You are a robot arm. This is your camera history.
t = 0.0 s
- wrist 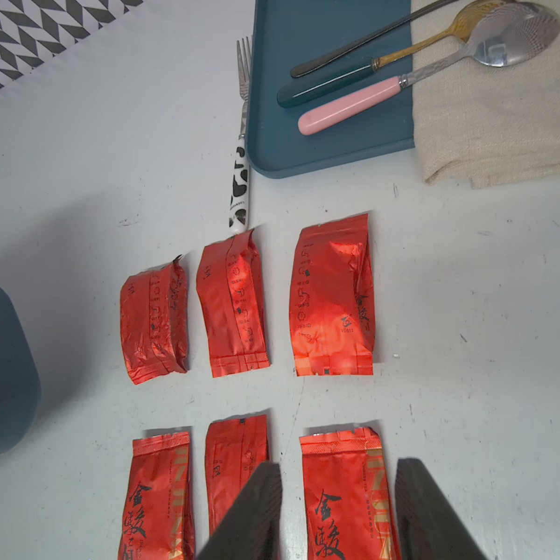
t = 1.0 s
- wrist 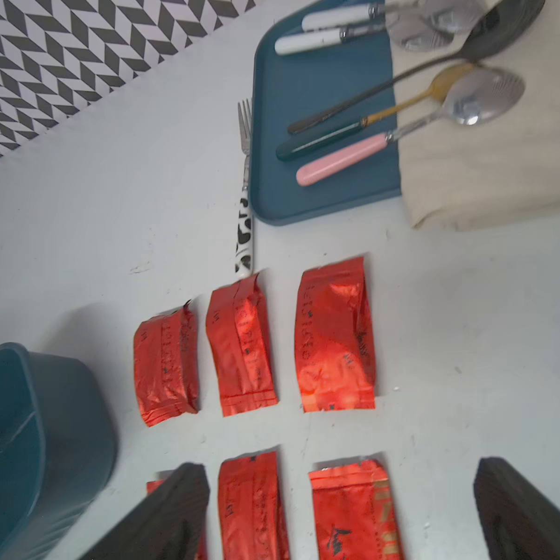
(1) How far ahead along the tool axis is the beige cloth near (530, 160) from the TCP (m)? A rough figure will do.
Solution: Estimated 0.15 metres.
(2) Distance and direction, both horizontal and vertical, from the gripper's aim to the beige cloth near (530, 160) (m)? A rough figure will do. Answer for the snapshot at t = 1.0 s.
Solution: Go 0.13 metres right and 0.07 metres up.
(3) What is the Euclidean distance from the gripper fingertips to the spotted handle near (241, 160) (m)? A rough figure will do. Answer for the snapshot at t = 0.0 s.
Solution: 0.25 metres, roughly.
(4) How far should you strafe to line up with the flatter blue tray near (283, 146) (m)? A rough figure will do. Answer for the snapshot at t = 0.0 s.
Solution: Roughly 0.03 metres left for the flatter blue tray near (283, 146).
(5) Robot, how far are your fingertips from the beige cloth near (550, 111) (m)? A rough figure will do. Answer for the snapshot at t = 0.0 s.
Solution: I'd put it at 0.22 metres.
